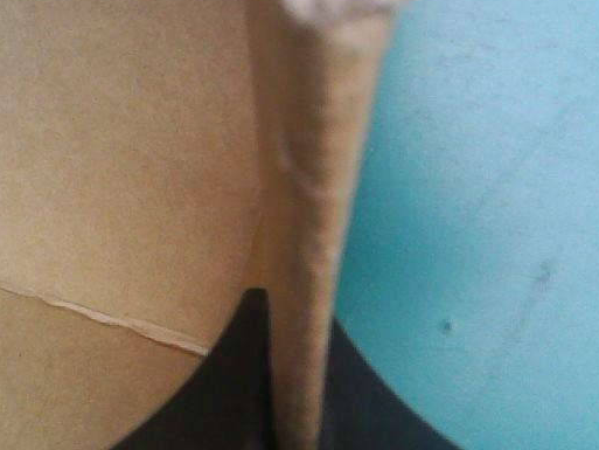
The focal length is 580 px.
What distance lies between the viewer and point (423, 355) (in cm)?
20.4

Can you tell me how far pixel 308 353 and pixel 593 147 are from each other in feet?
0.440

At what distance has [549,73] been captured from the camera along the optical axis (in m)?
0.181

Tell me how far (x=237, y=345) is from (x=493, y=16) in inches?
5.47

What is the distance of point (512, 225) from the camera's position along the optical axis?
191 millimetres

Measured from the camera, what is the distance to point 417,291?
0.200m

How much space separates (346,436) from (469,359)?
0.461ft

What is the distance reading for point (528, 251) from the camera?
7.57 inches

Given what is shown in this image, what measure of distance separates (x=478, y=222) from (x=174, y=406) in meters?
0.139

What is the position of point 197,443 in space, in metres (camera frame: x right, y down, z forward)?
(-0.012, 0.025, 0.069)

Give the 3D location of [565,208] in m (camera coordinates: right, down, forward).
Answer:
(0.084, -0.005, 0.188)

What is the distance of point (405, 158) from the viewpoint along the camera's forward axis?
0.192 m

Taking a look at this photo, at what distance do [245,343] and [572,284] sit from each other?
136mm

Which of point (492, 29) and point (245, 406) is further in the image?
point (492, 29)

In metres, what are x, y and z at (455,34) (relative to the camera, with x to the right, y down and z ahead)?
(0.050, -0.061, 0.183)

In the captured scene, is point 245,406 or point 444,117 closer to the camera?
point 245,406

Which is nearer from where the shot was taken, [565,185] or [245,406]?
[245,406]

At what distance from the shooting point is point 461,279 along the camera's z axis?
0.197 m

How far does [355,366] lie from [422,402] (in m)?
0.127

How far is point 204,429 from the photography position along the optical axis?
0.238 feet

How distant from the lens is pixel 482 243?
0.636 feet
